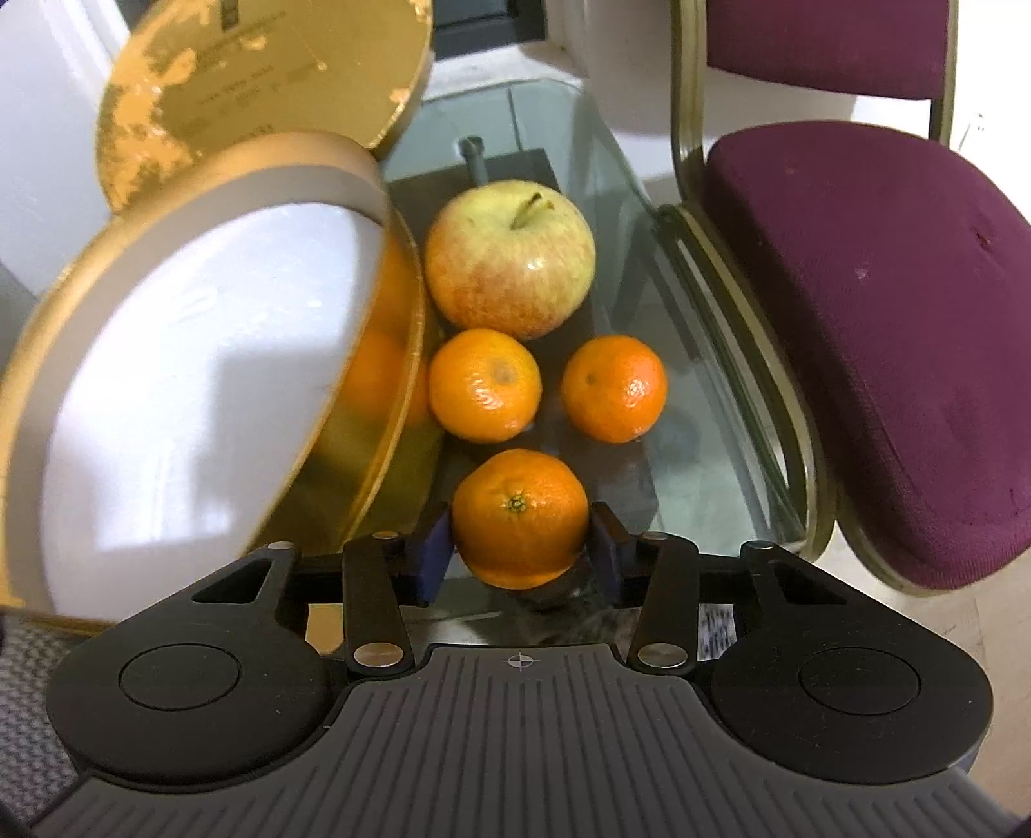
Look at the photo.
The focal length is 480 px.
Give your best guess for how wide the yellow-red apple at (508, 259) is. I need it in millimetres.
77
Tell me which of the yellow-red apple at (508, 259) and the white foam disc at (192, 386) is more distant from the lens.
white foam disc
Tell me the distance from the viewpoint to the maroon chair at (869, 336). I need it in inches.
8.6
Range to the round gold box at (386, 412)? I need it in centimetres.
16.5
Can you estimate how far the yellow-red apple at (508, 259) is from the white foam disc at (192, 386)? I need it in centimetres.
21.0
